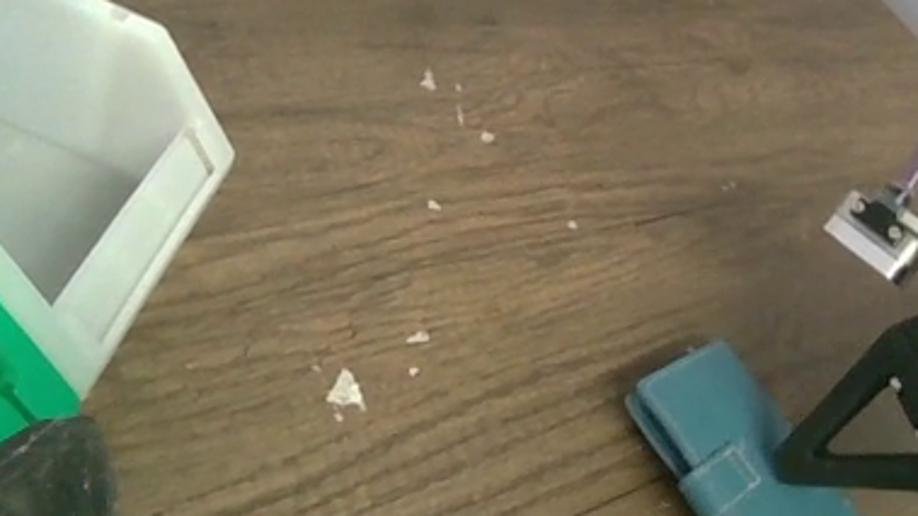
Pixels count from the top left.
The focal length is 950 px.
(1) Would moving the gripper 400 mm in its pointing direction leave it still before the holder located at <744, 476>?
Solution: Nope
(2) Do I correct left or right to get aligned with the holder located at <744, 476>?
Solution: Right
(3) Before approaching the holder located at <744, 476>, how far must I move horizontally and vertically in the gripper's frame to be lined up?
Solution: 87 mm to the right; 228 mm down
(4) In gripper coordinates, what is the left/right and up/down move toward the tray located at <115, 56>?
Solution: 159 mm to the left; 55 mm down
